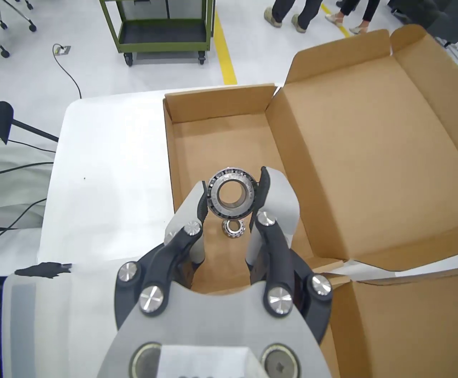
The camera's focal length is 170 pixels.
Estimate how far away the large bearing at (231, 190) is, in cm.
12.1
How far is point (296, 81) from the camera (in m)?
0.307
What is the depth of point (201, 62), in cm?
126.5
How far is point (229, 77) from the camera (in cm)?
125.5
